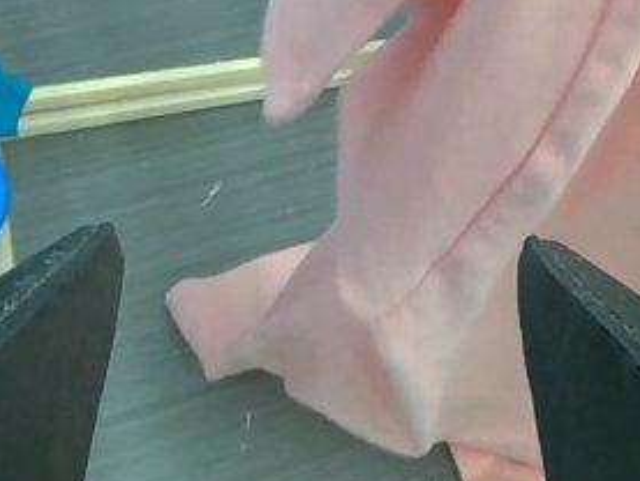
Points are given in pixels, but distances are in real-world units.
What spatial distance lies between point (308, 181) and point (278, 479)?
226 mm

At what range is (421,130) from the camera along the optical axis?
0.220m

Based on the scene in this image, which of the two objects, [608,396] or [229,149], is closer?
[608,396]

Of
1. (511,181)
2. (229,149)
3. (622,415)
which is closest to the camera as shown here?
(622,415)

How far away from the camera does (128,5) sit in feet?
2.487

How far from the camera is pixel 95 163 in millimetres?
691

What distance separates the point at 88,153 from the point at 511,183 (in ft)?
1.758

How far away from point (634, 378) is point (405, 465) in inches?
21.75

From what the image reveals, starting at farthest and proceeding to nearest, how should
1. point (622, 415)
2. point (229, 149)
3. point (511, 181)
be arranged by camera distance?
point (229, 149) → point (511, 181) → point (622, 415)

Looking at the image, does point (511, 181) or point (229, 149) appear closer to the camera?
point (511, 181)

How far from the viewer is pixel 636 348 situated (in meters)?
0.096

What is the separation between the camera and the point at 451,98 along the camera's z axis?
0.206 meters

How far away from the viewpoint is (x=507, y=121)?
0.650ft

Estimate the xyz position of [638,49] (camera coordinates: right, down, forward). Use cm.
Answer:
(6.4, -3.8, 17.7)

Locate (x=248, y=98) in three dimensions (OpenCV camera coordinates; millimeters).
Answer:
(-58, -116, 731)

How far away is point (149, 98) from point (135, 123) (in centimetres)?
2.5

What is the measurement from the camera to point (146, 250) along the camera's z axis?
26.27 inches

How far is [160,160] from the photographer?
2.298 ft

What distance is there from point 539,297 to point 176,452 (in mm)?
508

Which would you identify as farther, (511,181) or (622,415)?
(511,181)

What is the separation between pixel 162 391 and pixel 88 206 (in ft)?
0.493

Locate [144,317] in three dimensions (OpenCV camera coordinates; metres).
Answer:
(-0.123, 0.053, 0.646)

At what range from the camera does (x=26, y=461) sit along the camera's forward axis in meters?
0.107
